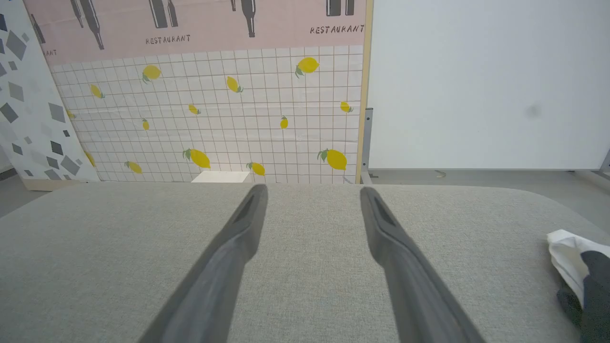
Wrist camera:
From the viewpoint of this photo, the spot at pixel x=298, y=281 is 24.7 cm away.
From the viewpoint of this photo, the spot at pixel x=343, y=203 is 38.2 cm away.
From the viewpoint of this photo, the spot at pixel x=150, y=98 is 93.0 cm away.
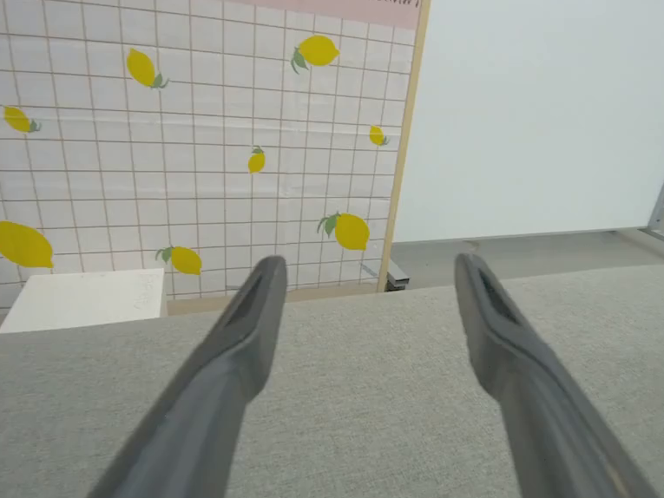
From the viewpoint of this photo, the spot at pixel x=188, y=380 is 7.9 cm away.
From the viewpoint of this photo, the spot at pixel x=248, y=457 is 23.5 cm away.
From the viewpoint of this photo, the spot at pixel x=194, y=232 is 82.6 cm away.
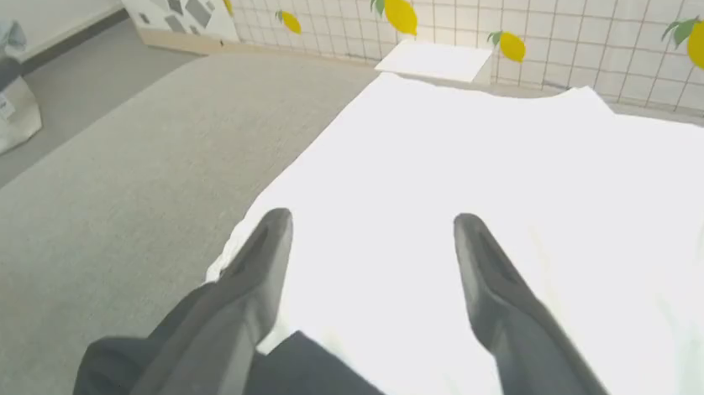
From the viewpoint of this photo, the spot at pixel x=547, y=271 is 23.2 cm away.
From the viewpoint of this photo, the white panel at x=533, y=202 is 26.9 cm away.
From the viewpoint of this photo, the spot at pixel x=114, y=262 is 29.8 cm away.
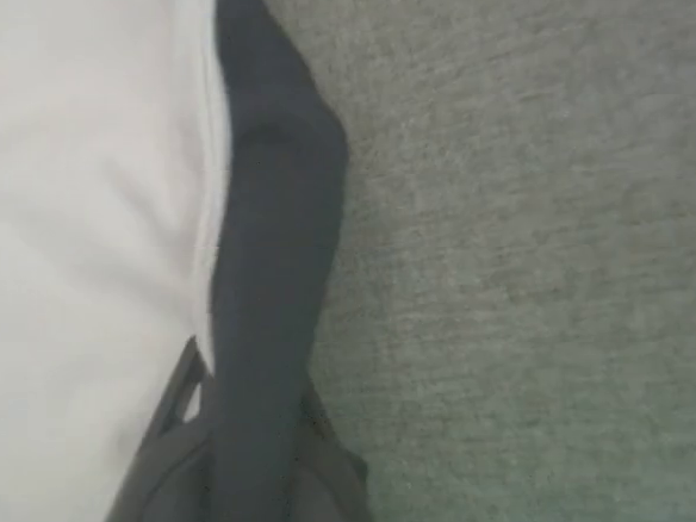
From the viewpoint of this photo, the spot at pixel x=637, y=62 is 9.0 cm away.
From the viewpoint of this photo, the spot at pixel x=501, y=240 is 9.2 cm away.
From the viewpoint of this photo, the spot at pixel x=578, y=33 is 9.3 cm away.
